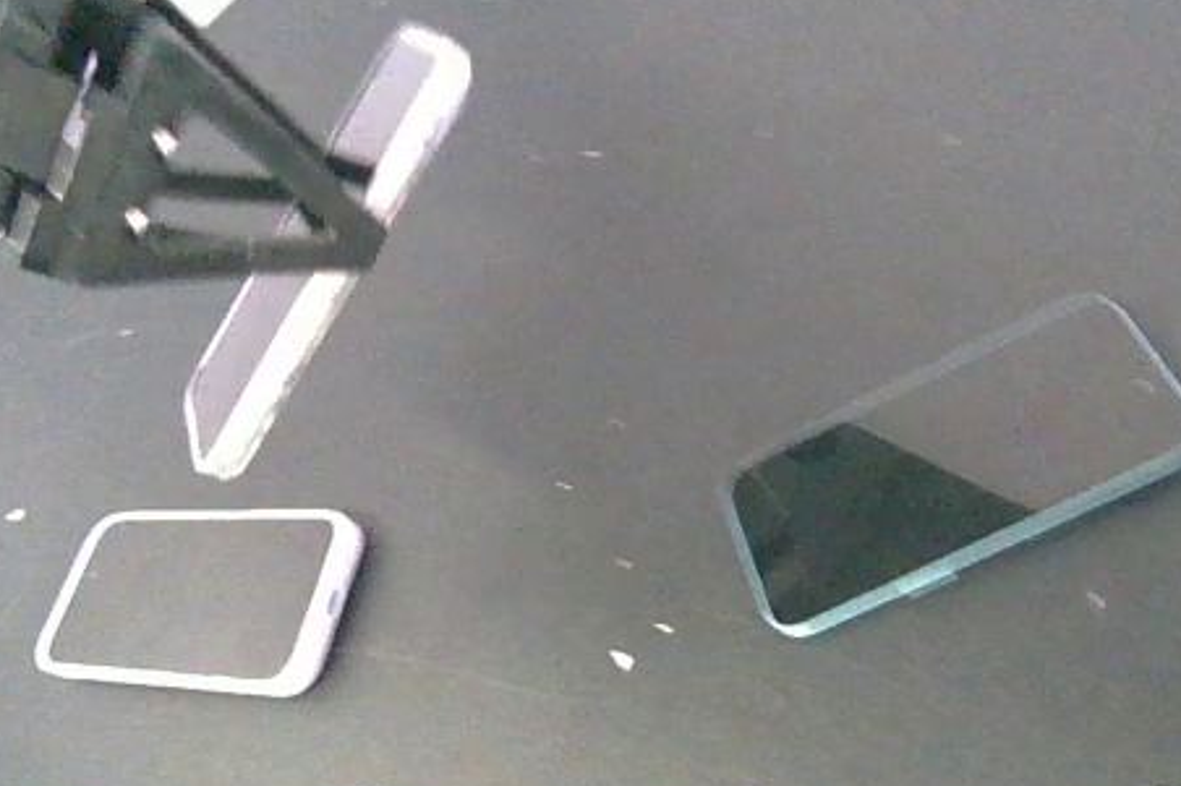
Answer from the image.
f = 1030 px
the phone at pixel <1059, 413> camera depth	33.0 centimetres
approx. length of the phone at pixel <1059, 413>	15.0 centimetres
